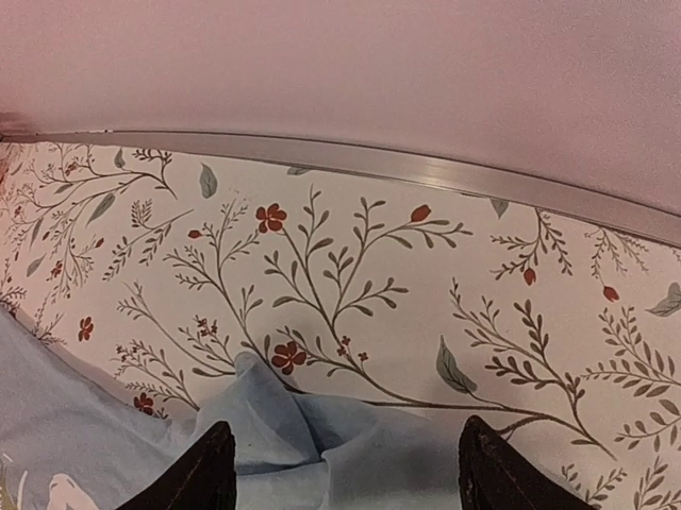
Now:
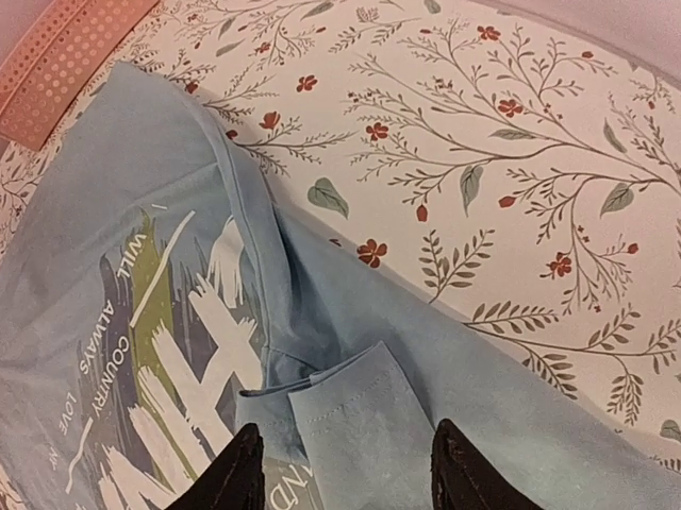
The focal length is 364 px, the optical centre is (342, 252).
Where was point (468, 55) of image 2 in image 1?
[240, 270]
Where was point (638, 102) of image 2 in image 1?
[503, 280]
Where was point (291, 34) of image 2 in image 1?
[77, 249]
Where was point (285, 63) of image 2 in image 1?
[71, 295]
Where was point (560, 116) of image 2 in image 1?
[362, 355]
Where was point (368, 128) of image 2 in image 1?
[135, 400]
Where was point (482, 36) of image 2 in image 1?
[261, 227]
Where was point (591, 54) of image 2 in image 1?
[425, 211]
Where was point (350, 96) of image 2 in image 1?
[119, 351]
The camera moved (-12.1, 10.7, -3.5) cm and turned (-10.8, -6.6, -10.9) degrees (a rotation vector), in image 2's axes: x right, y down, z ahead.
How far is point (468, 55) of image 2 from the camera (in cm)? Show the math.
Same point in image 1: (240, 270)
Lens distortion: too large to triangulate
Estimated depth ≈ 22.4 cm
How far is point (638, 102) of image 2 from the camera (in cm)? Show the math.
Same point in image 1: (503, 280)
Lens distortion: too large to triangulate
Estimated depth ≈ 18.3 cm
